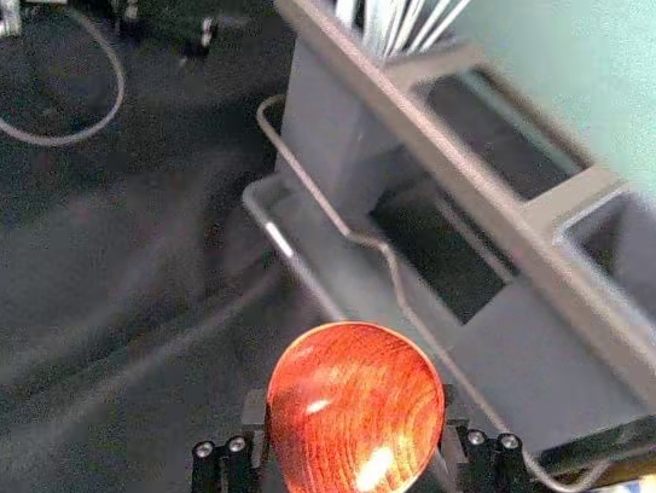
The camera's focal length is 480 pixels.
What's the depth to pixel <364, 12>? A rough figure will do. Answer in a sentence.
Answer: I'd say 21 cm.
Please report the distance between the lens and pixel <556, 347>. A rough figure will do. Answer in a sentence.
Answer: I'd say 17 cm.
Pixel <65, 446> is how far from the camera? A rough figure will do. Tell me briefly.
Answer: Roughly 22 cm.
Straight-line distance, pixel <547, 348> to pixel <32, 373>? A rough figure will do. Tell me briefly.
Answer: roughly 24 cm
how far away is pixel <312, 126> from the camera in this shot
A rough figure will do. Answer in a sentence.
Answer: I'd say 25 cm.
